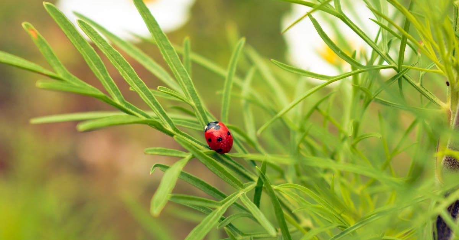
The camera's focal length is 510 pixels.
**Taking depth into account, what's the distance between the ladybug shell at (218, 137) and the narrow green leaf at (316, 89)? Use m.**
~0.027 meters

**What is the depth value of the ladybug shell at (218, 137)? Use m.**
~0.108 meters

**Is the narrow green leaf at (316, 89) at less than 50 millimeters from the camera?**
Nope

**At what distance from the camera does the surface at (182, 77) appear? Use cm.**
~9.8 centimeters

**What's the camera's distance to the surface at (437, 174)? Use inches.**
~3.8 inches

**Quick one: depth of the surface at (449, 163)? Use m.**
~0.095 meters

